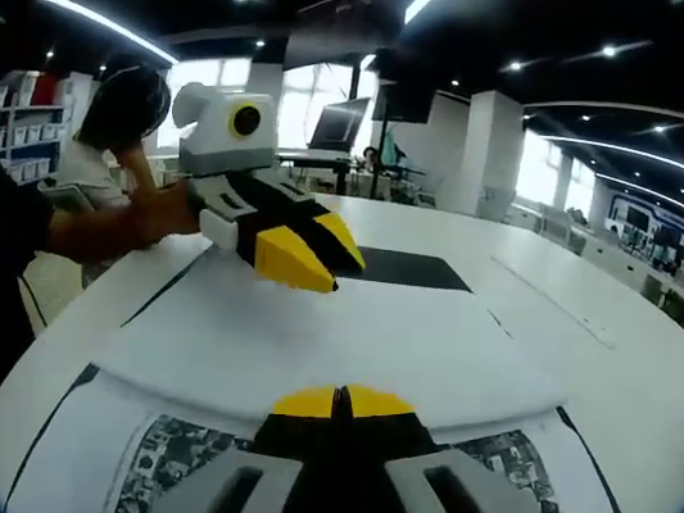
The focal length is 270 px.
The depth of the surface at (163,139) exceeds that of the surface at (402,280) by 3.43 m.
The depth of the surface at (443,144) exceeds that of the surface at (515,127) by 0.84 m.
From the surface at (402,280) to the surface at (566,187) it is 6.46 m.
The distance of the surface at (443,144) from the surface at (471,207) is about 1.31 m.
The surface at (471,207) is at a depth of 4.06 m.
The segment joining the surface at (163,139) and the surface at (515,127) has a length of 6.15 m.
Judging by eye, the surface at (566,187) is 4.28 m from the camera.
